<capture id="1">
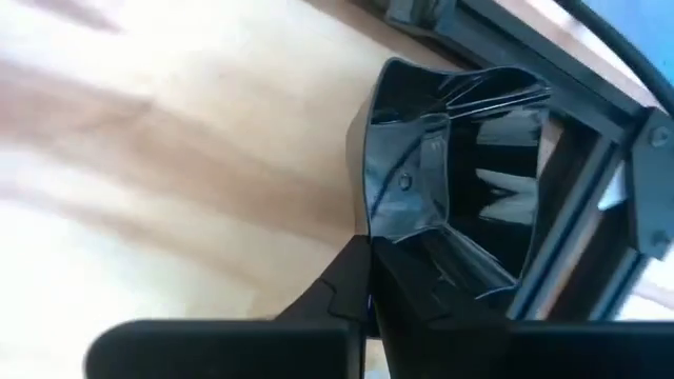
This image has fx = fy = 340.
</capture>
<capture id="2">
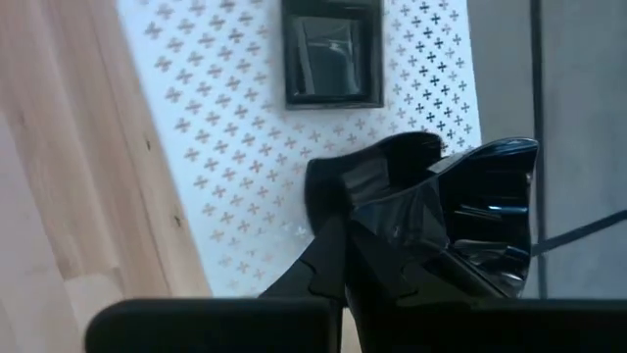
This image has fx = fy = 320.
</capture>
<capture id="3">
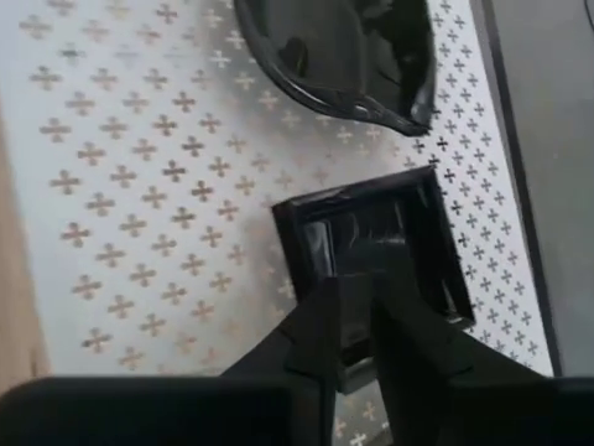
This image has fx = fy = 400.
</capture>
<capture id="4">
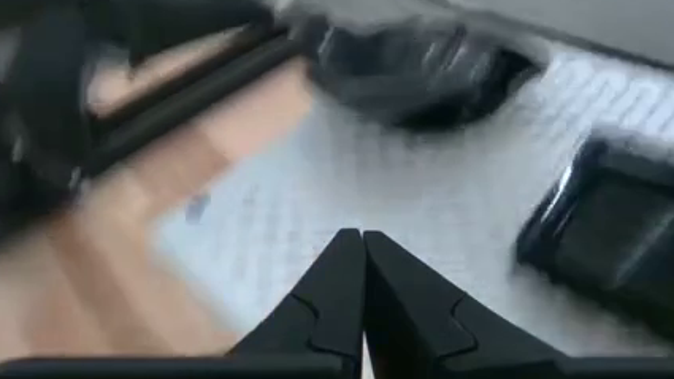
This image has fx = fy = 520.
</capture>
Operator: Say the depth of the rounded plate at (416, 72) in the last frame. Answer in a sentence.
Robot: The distance from the camera to the rounded plate at (416, 72) in the last frame is 23.7 centimetres.
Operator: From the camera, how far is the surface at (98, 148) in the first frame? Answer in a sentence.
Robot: From where the picture was taken, the surface at (98, 148) in the first frame is about 12.3 centimetres away.
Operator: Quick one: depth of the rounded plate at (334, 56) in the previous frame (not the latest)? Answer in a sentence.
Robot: Looking through the camera, the rounded plate at (334, 56) in the previous frame (not the latest) is about 15.4 centimetres away.
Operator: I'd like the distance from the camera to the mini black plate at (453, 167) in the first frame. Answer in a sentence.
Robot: Measured from the camera, the mini black plate at (453, 167) in the first frame is 13.5 centimetres away.
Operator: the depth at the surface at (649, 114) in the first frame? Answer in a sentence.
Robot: In camera coordinates, the surface at (649, 114) in the first frame has a depth of 15.7 centimetres.
